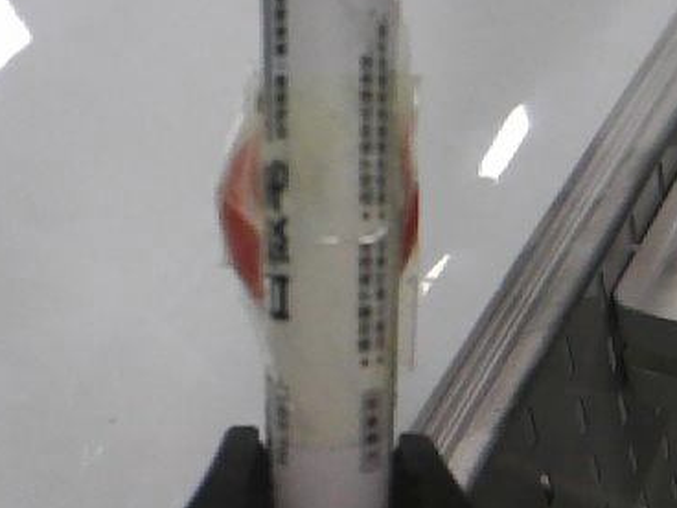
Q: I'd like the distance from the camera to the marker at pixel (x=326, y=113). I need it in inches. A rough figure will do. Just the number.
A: 4
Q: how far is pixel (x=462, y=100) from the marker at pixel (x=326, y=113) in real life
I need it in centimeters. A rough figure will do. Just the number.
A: 17
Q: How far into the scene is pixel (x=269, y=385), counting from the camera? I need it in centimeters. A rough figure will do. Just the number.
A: 10
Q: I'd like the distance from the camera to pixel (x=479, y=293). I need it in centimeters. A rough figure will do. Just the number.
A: 23
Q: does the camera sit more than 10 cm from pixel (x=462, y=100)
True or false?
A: true
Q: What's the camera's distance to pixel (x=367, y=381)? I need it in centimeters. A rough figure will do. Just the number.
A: 10
